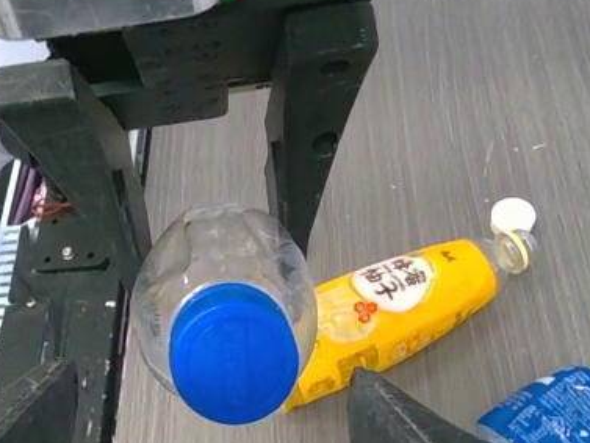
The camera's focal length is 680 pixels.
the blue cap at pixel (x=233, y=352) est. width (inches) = 1.1
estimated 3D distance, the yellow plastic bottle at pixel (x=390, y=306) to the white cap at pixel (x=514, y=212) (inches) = 5.4
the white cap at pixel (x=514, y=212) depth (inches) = 19.7
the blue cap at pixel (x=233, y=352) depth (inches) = 5.8
